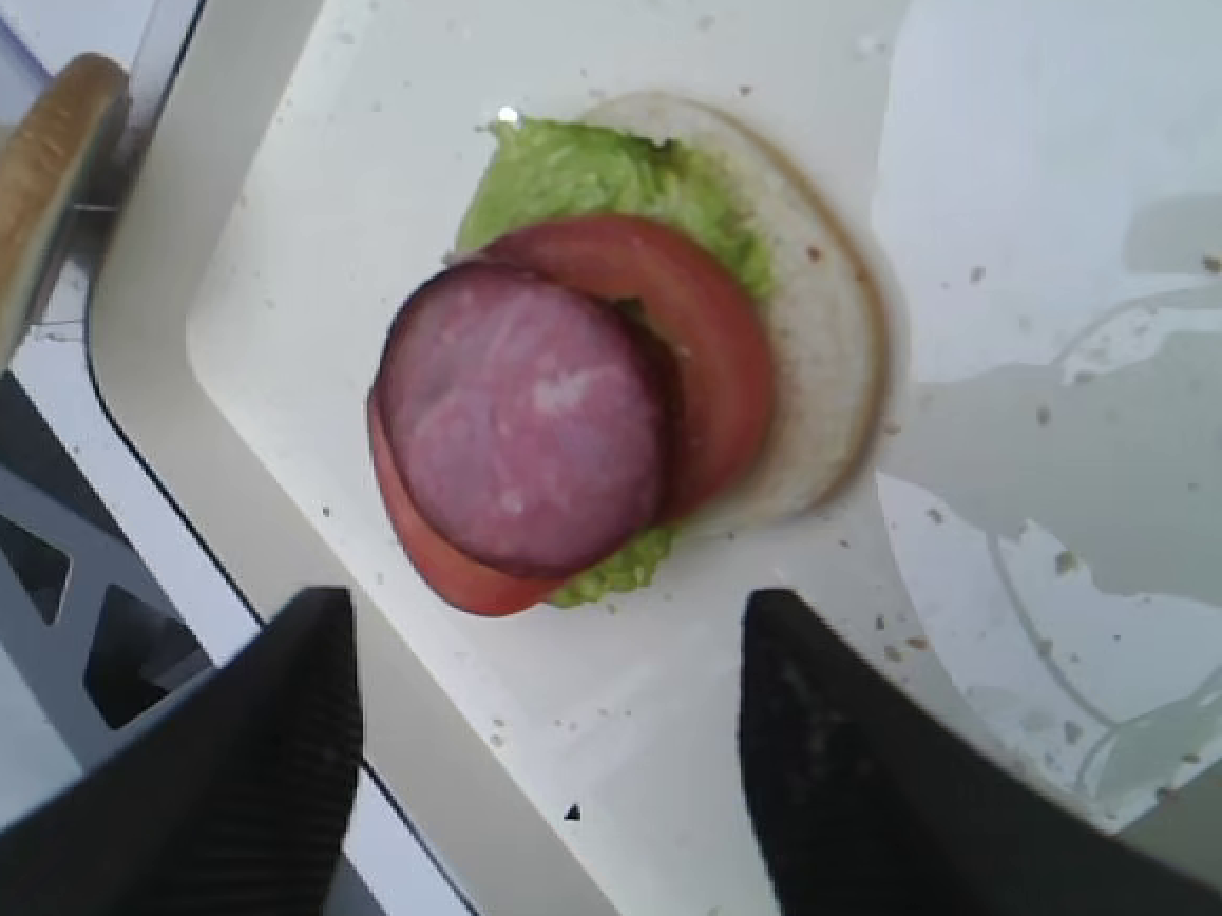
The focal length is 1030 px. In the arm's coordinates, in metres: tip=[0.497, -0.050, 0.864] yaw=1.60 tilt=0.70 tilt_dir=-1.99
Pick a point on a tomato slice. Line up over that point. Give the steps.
Tomato slice: pixel (615, 258)
Spot straight below the gripper: (837, 529)
Gap right in the picture ≈ -0.028 m
Gap up in the picture ≈ 0.049 m
Picture right, in the arm's axes = (cos(yaw), sin(yaw)) = (cos(1.60), sin(1.60)) = (-0.029, 1.000)
Picture up, in the arm's axes = (-sin(yaw), cos(yaw)) = (-1.000, -0.029)
Move = gap right * picture right + gap up * picture up = -0.028 * (-0.029, 1.000) + 0.049 * (-1.000, -0.029) = (-0.048, -0.029) m
Target = tip + move = (0.497, -0.050) + (-0.048, -0.029) = (0.449, -0.079) m
Length of the move = sqrt((-0.048)^2 + (-0.029)^2) = 0.056 m
Lined up to begin with (within 0.02 m)? 0.056 >= 0.02, so no
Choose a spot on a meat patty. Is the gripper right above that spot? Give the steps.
Meat patty: pixel (520, 393)
Spot straight below the gripper: (837, 529)
Gap right in the picture ≈ -0.039 m
Gap up in the picture ≈ 0.026 m
Picture right, in the arm's axes = (cos(yaw), sin(yaw)) = (cos(1.60), sin(1.60)) = (-0.029, 1.000)
Picture up, in the arm's axes = (-sin(yaw), cos(yaw)) = (-1.000, -0.029)
Move = gap right * picture right + gap up * picture up = -0.039 * (-0.029, 1.000) + 0.026 * (-1.000, -0.029) = (-0.025, -0.040) m
Target = tip + move = (0.497, -0.050) + (-0.025, -0.040) = (0.472, -0.090) m
Length of the move = sqrt((-0.025)^2 + (-0.040)^2) = 0.047 m
Lined up (within 0.02 m)? 0.047 >= 0.02, so no
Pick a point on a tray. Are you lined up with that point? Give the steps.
Tray: pixel (990, 83)
Spot straight below the gripper: (837, 529)
Gap right in the picture ≈ 0.023 m
Gap up in the picture ≈ 0.076 m
Picture right, in the arm's axes = (cos(yaw), sin(yaw)) = (cos(1.60), sin(1.60)) = (-0.029, 1.000)
Picture up, in the arm's axes = (-sin(yaw), cos(yaw)) = (-1.000, -0.029)
Move = gap right * picture right + gap up * picture up = 0.023 * (-0.029, 1.000) + 0.076 * (-1.000, -0.029) = (-0.077, 0.021) m
Target = tip + move = (0.497, -0.050) + (-0.077, 0.021) = (0.420, -0.029) m
Length of the move = sqrt((-0.077)^2 + 0.021^2) = 0.080 m
Lined up (within 0.02 m)? 0.080 >= 0.02, so no
